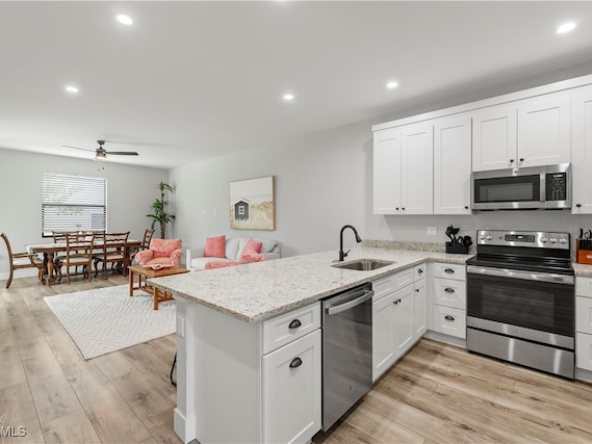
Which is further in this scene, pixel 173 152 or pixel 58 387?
pixel 173 152

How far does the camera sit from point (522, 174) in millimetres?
2727

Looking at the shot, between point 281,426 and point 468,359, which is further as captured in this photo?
point 468,359

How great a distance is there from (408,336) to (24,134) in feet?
20.4

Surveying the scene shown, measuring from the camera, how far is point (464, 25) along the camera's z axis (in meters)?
2.09

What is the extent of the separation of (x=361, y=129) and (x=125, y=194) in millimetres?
6131

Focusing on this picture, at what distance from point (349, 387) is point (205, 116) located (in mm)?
3551

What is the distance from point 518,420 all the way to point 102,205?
26.6ft

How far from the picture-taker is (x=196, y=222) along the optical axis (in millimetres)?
7151

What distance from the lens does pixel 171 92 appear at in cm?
311

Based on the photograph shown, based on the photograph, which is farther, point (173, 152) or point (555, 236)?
point (173, 152)

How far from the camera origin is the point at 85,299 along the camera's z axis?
447cm

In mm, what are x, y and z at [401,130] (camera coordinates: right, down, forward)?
(1200, -1052, 3423)

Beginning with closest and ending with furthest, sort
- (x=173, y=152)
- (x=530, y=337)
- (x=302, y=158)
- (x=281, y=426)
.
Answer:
(x=281, y=426), (x=530, y=337), (x=302, y=158), (x=173, y=152)

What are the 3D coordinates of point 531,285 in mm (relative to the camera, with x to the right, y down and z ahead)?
(1916, 519, 2469)

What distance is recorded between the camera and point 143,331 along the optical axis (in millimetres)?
3299

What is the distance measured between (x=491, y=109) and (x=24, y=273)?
8512 mm

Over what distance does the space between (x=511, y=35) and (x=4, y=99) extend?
4950 millimetres

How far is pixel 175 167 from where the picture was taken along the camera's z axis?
25.7 feet

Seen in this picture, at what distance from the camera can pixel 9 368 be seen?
8.08 feet

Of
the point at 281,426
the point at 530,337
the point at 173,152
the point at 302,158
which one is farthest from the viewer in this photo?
the point at 173,152

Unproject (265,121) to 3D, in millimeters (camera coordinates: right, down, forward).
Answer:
(-430, -1413, 4109)

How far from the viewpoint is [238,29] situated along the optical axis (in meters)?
2.09
